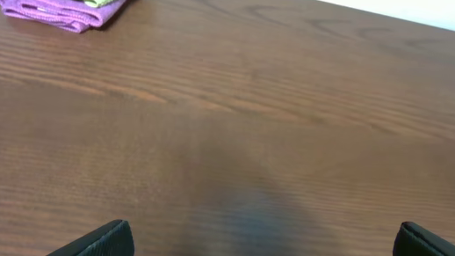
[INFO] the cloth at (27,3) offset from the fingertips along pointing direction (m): 0.29
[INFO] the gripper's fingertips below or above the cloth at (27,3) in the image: below
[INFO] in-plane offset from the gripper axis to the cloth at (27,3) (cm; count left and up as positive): [27, 7]
